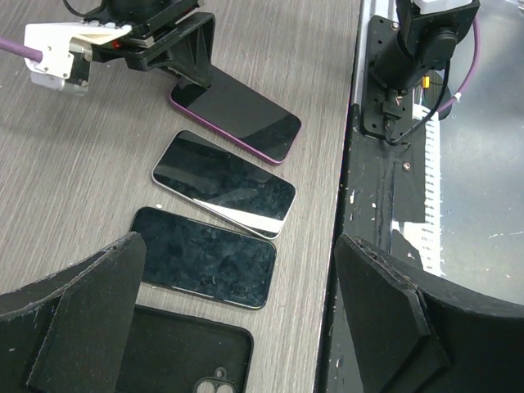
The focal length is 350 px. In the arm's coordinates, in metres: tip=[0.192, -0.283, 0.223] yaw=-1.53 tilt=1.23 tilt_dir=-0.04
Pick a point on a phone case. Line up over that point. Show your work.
Phone case: pixel (186, 351)
Where the gripper would land: (202, 289)
Gap right in the picture ≈ -0.012 m
Gap up in the picture ≈ -0.056 m
Picture right, in the arm's axes = (cos(yaw), sin(yaw)) = (cos(-1.53), sin(-1.53)) = (0.041, -0.999)
Picture up, in the arm's axes = (-sin(yaw), cos(yaw)) = (0.999, 0.041)
Move = gap right × picture right + gap up × picture up = -0.012 × (0.041, -0.999) + (-0.056) × (0.999, 0.041) = (-0.056, 0.010) m
Goal = tip + move = (0.192, -0.283) + (-0.056, 0.010) = (0.136, -0.273) m
Distance to move = √((-0.056)² + 0.010²) = 0.057 m
Already lined up (within 0.02 m)? 0.057 ≥ 0.02, so no
